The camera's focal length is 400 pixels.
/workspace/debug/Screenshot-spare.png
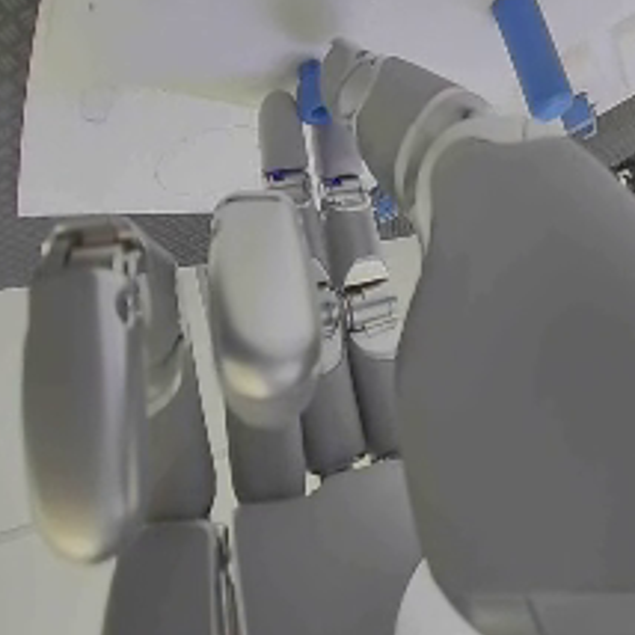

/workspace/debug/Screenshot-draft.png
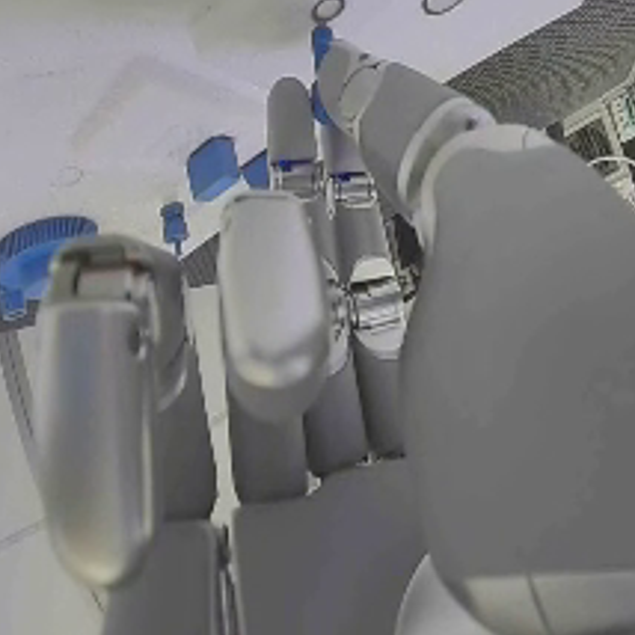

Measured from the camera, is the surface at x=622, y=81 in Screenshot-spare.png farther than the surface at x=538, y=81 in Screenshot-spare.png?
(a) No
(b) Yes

b

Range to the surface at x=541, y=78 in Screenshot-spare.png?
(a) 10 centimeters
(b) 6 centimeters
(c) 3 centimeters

a

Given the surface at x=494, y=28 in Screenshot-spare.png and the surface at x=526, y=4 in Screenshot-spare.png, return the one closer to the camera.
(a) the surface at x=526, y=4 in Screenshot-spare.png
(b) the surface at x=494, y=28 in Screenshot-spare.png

a

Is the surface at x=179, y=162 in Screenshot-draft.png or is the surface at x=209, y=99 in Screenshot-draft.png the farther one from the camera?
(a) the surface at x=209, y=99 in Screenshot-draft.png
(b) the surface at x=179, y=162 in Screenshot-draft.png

b

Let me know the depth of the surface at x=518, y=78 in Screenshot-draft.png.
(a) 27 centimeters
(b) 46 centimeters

a

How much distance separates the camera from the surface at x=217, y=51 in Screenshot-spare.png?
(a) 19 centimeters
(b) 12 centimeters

b

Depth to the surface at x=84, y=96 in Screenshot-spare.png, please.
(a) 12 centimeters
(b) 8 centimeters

a

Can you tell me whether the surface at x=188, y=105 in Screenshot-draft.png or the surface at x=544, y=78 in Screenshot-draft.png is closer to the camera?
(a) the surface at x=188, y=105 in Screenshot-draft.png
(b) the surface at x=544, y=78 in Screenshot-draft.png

a

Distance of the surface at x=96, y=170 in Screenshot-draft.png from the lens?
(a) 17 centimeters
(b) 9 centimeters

a

